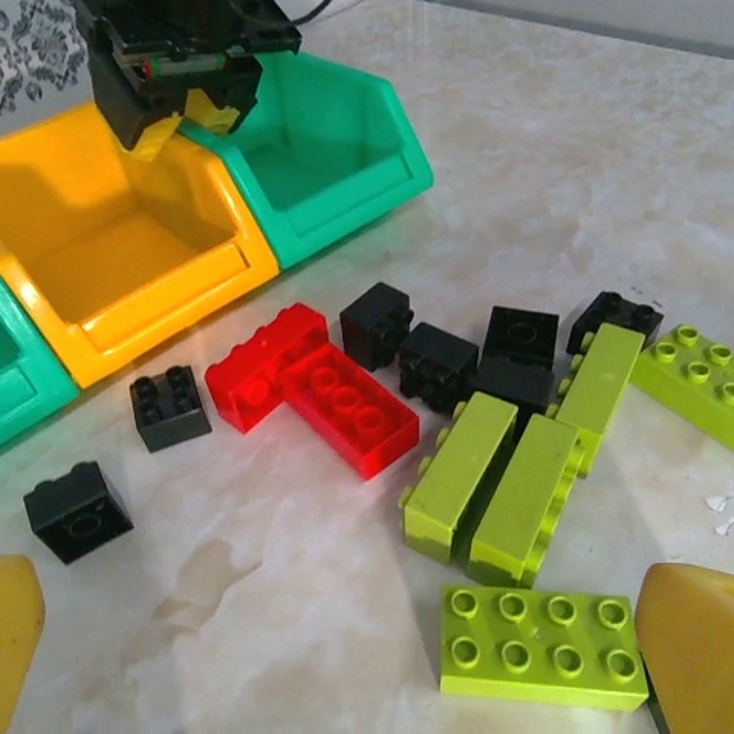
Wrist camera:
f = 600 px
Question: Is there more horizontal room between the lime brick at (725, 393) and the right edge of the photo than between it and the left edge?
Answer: no

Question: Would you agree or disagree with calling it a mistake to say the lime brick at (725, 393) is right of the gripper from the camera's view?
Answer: disagree

